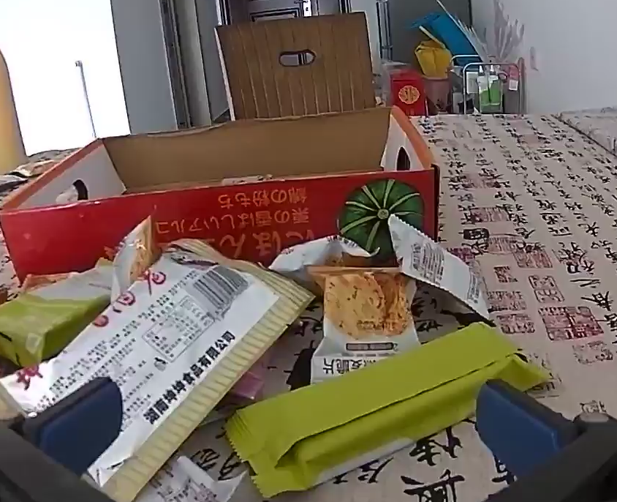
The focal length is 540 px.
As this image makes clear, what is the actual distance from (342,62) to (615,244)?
1.08m

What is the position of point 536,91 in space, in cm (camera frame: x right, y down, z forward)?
(85.0, -59.4, 185.0)

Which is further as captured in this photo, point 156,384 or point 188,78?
point 188,78

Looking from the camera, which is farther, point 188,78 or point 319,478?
point 188,78

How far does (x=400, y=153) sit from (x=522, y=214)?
0.12 metres

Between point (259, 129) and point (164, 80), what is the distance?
3120mm

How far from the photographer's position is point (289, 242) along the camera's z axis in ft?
1.19

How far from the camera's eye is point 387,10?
9.518 ft

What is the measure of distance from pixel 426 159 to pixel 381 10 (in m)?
2.94

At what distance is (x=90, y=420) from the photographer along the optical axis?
4.15 inches

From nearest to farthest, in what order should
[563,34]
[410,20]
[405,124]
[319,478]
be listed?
[319,478] → [405,124] → [563,34] → [410,20]

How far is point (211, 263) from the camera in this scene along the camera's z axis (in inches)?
11.11

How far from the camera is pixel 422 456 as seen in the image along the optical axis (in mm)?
213

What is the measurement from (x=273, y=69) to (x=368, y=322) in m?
1.15

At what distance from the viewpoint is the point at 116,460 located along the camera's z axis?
0.637 feet

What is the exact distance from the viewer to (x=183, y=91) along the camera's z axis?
3796mm

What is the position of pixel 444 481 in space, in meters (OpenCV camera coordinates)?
(0.054, 0.092, 0.200)

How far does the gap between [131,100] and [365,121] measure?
8.718 ft

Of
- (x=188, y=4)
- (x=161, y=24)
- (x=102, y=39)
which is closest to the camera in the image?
(x=102, y=39)

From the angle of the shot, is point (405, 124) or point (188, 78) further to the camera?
point (188, 78)

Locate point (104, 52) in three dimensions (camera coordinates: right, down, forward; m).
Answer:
(-1.103, -1.077, 2.669)

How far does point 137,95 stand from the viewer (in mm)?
2962

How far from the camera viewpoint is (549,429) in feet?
0.30
